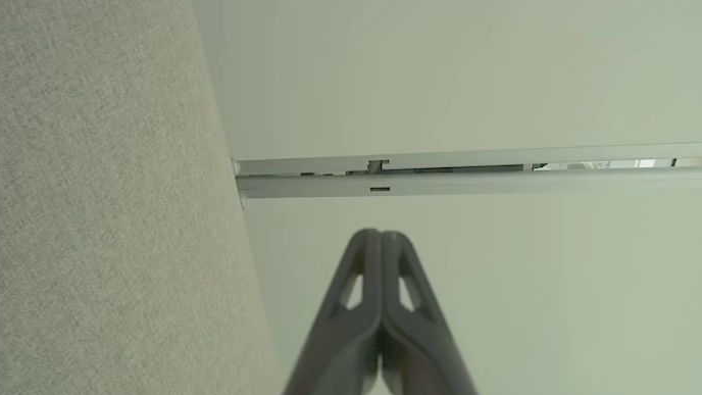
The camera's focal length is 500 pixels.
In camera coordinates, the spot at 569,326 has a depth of 100.1 cm.
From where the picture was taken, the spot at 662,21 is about 71.8 cm away.
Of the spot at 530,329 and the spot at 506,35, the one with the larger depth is the spot at 530,329.
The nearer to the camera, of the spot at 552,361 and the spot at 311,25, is the spot at 311,25.
